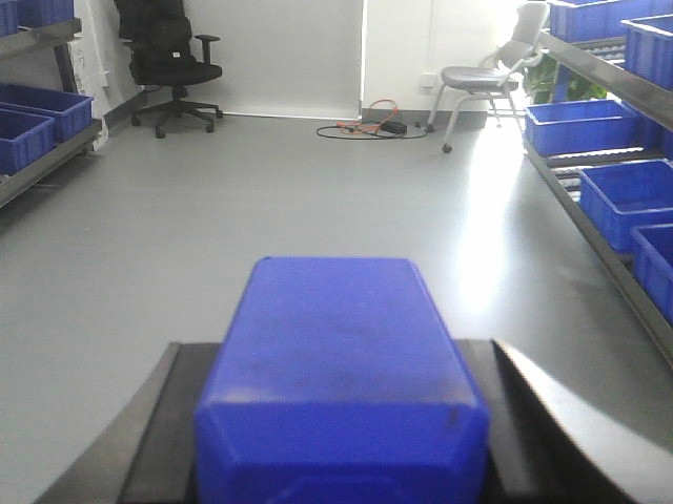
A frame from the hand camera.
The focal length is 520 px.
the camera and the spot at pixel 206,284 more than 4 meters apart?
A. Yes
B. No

B. No

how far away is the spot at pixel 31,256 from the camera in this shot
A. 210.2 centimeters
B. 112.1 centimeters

A. 210.2 centimeters

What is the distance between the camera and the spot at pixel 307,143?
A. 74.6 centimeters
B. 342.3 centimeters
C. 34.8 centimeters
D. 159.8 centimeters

B. 342.3 centimeters

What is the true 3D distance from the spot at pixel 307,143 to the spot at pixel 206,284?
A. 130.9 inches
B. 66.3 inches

B. 66.3 inches

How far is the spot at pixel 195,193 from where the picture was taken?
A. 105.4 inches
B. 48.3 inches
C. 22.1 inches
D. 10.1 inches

A. 105.4 inches

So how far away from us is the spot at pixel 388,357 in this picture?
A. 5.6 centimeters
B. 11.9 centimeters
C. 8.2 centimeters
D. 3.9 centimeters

C. 8.2 centimeters

